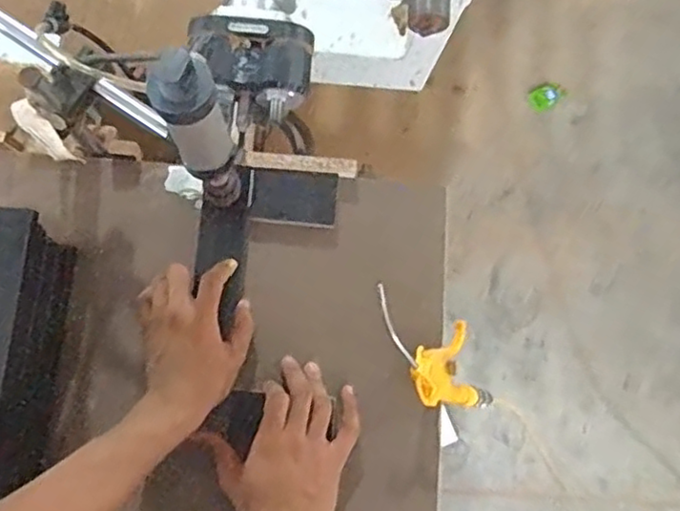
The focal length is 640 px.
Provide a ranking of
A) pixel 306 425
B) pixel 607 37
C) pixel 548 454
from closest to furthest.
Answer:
1. pixel 306 425
2. pixel 548 454
3. pixel 607 37

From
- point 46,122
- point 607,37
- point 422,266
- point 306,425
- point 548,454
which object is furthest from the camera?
point 607,37

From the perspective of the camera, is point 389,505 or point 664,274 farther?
point 664,274

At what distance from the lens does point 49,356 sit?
0.630 meters

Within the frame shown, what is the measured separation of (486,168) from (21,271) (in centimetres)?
128.2

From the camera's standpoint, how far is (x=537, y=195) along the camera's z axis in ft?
5.305

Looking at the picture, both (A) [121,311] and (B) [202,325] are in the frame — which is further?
(A) [121,311]

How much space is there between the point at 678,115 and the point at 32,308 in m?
1.648

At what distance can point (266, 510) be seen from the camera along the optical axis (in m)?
0.625

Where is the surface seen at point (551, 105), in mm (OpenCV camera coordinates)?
(538, -386, 1661)

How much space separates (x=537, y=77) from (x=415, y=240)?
1.153 metres

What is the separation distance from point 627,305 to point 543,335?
21.6cm

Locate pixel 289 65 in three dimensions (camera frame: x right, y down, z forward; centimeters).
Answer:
(-5.8, -21.4, 70.7)

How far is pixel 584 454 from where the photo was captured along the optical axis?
1.572 meters

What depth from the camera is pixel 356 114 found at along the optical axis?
163.2 centimetres

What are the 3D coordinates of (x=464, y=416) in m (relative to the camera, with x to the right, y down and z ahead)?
(0.285, 0.368, 1.553)

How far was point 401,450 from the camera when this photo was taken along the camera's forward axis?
2.310 ft

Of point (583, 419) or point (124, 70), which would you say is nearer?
point (124, 70)

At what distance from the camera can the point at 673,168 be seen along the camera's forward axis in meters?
1.693

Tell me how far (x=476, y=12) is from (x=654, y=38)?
475mm

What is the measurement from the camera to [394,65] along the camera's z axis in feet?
3.531

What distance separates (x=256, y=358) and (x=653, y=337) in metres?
1.245

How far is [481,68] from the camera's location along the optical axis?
5.536 feet
